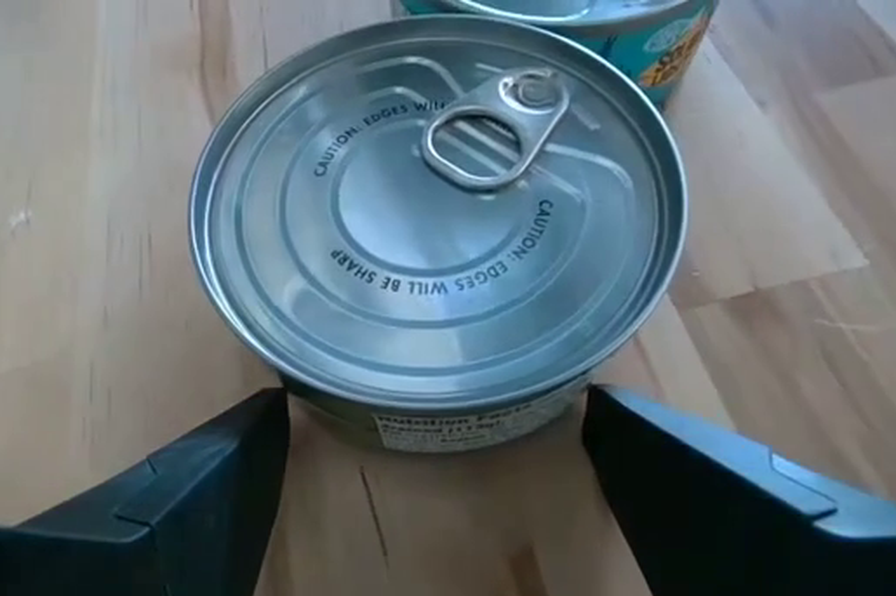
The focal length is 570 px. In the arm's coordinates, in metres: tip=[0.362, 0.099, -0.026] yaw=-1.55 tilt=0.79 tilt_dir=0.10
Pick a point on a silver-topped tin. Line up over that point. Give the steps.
Silver-topped tin: pixel (435, 294)
Spot straight below the gripper: (448, 410)
Gap right in the picture ≈ -0.002 m
Gap up in the picture ≈ 0.009 m
Picture right, in the arm's axes = (cos(yaw), sin(yaw)) = (cos(-1.55), sin(-1.55)) = (0.021, -1.000)
Picture up, in the arm's axes = (-sin(yaw), cos(yaw)) = (1.000, 0.021)
Move = gap right × picture right + gap up × picture up = -0.002 × (0.021, -1.000) + 0.009 × (1.000, 0.021) = (0.009, 0.002) m
Target = tip + move = (0.362, 0.099) + (0.009, 0.002) = (0.371, 0.101) m
Distance to move = √(0.009² + 0.002²) = 0.009 m
Lined up before moving (within 0.02 m)? 0.009 < 0.02, so yes
